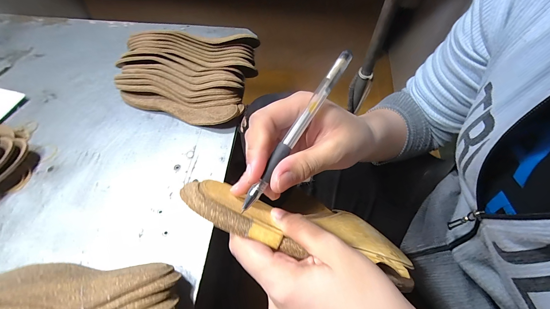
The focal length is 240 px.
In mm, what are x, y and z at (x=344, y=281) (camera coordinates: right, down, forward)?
(42, 76, 142)

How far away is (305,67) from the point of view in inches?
53.94

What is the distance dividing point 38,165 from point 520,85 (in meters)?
0.61

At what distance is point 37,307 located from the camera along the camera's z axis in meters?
0.23

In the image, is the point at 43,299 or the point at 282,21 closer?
the point at 43,299

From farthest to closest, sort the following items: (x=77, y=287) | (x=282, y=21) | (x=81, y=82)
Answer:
(x=282, y=21), (x=81, y=82), (x=77, y=287)

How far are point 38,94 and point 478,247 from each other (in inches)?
29.35

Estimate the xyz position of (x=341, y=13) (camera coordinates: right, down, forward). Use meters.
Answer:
(0.361, -0.764, 1.289)

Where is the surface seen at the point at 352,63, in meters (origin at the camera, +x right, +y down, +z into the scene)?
(0.474, -0.554, 1.447)

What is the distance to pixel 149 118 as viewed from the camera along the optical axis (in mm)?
448

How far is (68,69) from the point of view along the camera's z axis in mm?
513

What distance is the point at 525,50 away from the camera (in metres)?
0.18

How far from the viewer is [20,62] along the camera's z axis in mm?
526

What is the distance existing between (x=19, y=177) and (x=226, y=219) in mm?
423

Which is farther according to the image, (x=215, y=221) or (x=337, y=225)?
(x=337, y=225)

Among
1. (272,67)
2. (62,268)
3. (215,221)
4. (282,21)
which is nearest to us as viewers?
(215,221)

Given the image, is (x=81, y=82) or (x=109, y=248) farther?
(x=81, y=82)

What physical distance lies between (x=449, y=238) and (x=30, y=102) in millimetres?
724

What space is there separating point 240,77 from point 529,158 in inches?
15.94

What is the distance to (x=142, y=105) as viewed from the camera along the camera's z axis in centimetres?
44.7

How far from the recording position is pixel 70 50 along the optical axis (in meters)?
0.55

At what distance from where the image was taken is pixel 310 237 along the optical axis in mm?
169

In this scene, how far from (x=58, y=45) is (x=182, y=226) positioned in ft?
1.85
